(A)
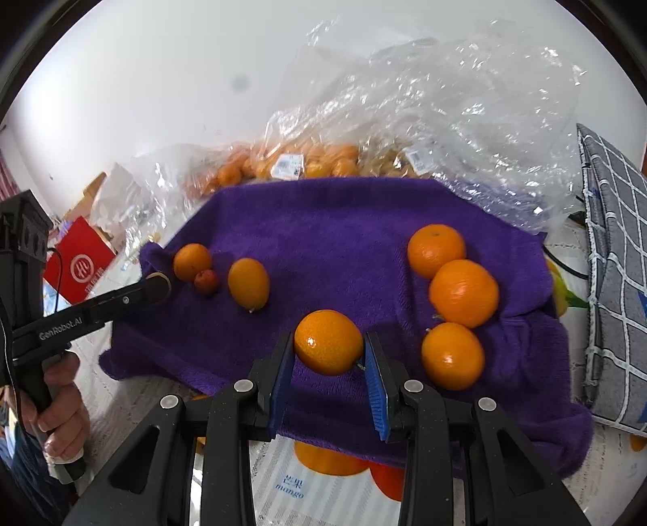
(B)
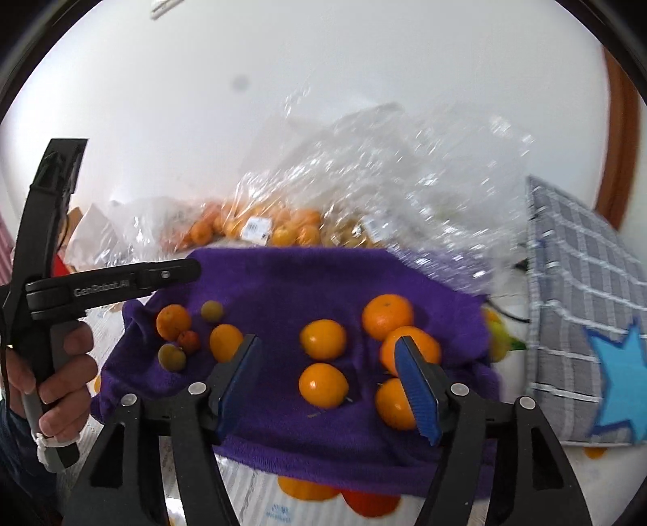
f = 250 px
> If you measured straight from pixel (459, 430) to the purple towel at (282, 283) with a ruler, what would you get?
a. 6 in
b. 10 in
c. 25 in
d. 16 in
b.
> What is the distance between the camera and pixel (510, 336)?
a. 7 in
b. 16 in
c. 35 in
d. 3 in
a.
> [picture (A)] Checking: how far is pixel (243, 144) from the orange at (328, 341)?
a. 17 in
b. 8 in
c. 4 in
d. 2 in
a.
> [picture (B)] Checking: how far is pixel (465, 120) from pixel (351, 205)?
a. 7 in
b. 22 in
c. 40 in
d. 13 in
a.
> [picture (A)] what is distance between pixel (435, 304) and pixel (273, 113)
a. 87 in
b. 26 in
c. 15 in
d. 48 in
c.
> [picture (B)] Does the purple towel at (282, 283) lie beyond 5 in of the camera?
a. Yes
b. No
a.
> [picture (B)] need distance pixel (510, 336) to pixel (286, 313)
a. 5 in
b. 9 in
b.
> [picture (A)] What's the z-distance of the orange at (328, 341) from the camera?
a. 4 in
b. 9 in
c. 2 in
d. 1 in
a.
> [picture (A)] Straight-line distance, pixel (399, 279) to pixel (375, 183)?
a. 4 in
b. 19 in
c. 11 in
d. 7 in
a.
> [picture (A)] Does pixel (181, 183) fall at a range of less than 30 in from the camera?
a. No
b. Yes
b.
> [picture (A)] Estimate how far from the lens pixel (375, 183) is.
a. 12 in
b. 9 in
b.
